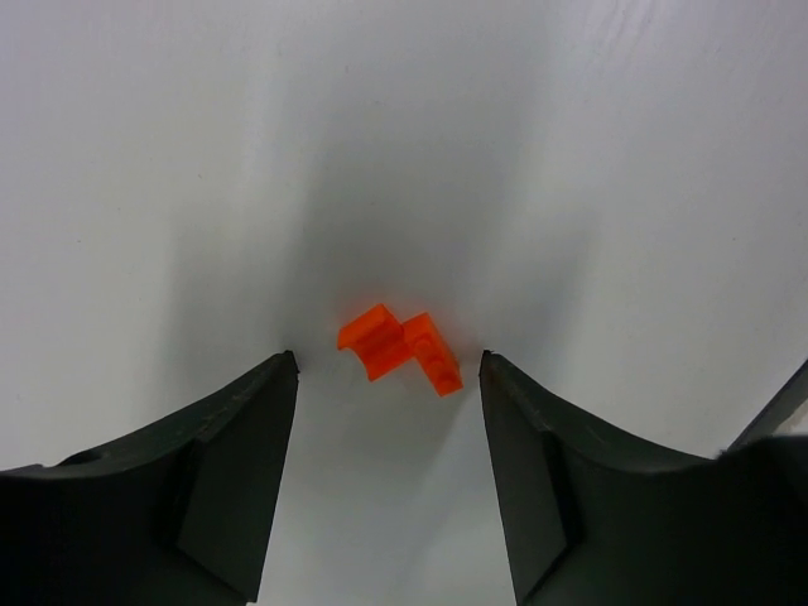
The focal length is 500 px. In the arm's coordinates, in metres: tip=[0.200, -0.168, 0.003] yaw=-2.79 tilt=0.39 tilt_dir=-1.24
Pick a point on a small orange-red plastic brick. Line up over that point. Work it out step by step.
Small orange-red plastic brick: pixel (431, 350)
Going straight down, the gripper lands at: (386, 365)
Error right in the image ≈ 0.014 m
Error up in the image ≈ 0.008 m
Image right, in the arm's axes = (cos(yaw), sin(yaw)) = (cos(-2.79), sin(-2.79)) = (-0.939, -0.344)
Image up, in the arm's axes = (-sin(yaw), cos(yaw)) = (0.344, -0.939)
Move = error right * image right + error up * image up = 0.014 * (-0.939, -0.344) + 0.008 * (0.344, -0.939) = (-0.010, -0.012) m
New position = tip + move = (0.200, -0.168) + (-0.010, -0.012) = (0.190, -0.180) m
Length of the move = sqrt((-0.010)^2 + (-0.012)^2) = 0.016 m
Lined up before moving (within 0.02 m)? 0.016 < 0.02, so yes
